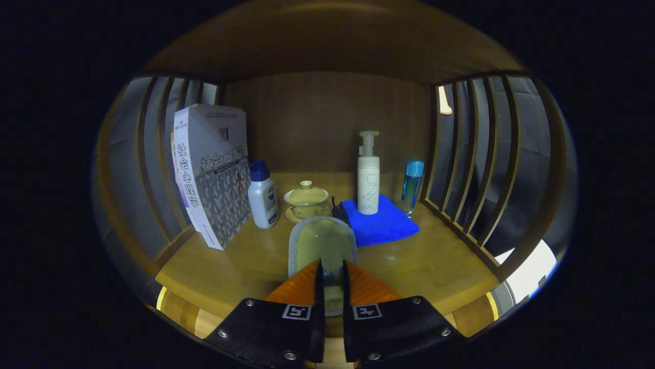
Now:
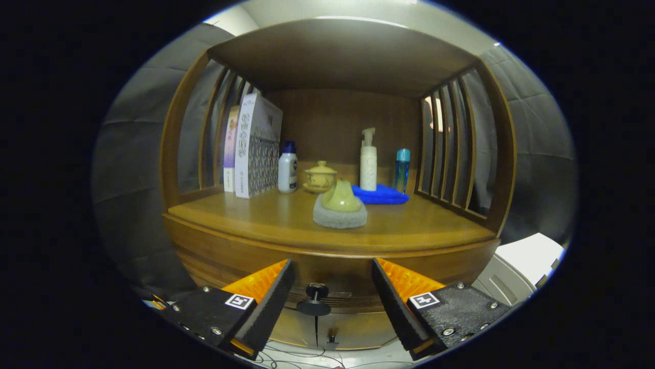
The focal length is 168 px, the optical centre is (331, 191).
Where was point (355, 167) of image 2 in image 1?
[350, 177]
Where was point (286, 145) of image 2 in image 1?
[255, 168]
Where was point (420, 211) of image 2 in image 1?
[432, 250]
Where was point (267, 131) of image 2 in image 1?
[223, 153]
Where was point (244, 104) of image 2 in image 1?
[176, 128]
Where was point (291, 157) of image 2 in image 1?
[264, 185]
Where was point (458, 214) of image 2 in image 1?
[471, 250]
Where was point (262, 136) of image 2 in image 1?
[216, 164]
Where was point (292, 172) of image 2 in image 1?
[268, 205]
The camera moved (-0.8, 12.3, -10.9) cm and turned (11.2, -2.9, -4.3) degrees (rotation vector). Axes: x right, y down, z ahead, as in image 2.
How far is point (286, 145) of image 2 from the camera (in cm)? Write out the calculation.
In image 1: (255, 168)
Lens distortion: too large to triangulate
Depth by eye ≈ 36.8 cm
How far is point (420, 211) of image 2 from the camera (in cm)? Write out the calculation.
In image 1: (432, 250)
Lens distortion: too large to triangulate
Depth by eye ≈ 30.2 cm
